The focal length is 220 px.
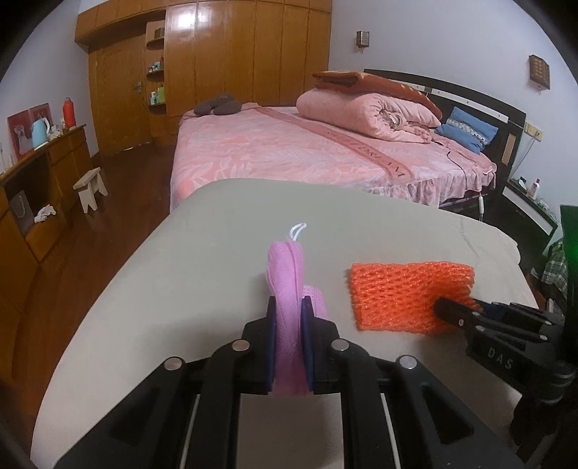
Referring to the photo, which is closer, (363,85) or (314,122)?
(363,85)

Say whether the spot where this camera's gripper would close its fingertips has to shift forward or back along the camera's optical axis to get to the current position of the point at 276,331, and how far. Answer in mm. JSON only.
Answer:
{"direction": "back", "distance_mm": 32}

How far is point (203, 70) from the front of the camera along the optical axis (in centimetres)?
196.1

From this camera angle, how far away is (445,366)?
126mm

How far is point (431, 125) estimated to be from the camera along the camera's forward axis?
0.982 meters

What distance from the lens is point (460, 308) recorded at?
128mm

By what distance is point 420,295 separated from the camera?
0.164m

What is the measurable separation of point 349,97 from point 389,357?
105.7 cm

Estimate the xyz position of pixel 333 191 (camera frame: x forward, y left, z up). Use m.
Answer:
(0.310, -0.065, 0.079)

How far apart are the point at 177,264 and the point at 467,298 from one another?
27.7cm

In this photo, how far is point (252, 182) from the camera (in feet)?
1.061

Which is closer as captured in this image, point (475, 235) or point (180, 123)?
point (475, 235)

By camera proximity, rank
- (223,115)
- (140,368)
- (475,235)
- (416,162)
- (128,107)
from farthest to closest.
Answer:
(128,107) → (223,115) → (416,162) → (475,235) → (140,368)

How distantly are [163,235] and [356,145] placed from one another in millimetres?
757

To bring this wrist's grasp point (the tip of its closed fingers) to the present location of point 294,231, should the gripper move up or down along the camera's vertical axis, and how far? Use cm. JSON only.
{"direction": "up", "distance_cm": 5.0}

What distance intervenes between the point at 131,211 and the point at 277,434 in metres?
1.634

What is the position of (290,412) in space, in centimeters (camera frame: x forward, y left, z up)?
(11.1, -0.1, -10.5)

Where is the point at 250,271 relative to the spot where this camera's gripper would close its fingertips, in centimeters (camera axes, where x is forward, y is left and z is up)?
(6.7, 3.5, 1.1)

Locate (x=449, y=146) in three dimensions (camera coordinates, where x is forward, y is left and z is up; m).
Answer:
(1.082, -1.074, 0.665)

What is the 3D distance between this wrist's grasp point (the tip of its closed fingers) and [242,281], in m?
0.070

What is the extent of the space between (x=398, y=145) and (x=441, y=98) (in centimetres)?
125.7

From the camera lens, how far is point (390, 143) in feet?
2.797

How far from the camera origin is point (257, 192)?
0.302 metres

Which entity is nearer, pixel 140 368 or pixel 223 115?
pixel 140 368

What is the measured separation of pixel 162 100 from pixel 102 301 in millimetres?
3057

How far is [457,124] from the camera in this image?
1.126 m

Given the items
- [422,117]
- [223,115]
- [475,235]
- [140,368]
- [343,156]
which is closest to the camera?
[140,368]
